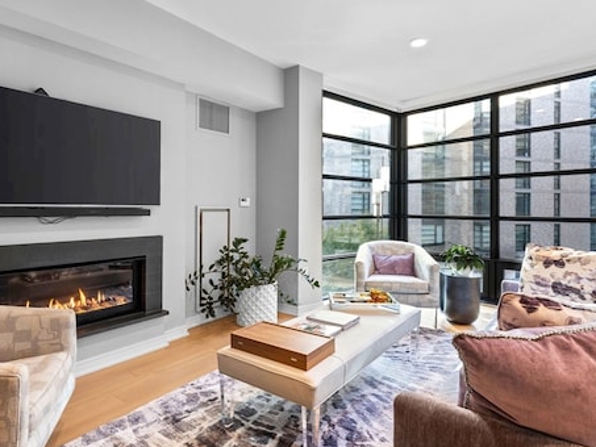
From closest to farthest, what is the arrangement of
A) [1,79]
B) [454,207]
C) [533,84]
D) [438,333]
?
[1,79], [438,333], [533,84], [454,207]

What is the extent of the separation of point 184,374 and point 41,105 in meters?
2.13

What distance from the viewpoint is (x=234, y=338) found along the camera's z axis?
2089 mm

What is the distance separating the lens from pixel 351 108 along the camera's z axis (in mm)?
4958

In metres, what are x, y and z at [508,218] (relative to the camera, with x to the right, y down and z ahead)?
(2.60, -0.07, 4.53)

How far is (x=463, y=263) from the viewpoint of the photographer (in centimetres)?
384

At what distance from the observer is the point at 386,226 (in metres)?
5.52

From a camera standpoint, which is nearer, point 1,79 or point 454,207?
point 1,79

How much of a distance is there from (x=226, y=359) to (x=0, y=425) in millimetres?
987

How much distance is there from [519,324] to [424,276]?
9.30 ft

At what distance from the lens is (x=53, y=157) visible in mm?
2519

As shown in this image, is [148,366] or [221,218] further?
[221,218]

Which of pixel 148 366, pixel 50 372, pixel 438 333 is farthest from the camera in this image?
pixel 438 333

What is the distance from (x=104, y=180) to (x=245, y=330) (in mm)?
1655

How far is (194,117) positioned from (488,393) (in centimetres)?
350

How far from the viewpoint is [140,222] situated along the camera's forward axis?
3.15m

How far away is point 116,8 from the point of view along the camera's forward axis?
2584 mm

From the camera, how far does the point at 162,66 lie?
2.99 meters

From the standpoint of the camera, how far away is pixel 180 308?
3.54 m

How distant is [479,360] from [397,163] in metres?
4.88

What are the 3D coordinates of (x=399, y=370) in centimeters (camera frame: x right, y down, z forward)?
(75, 109, 277)

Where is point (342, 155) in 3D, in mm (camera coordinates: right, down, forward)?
(596, -912, 4848)
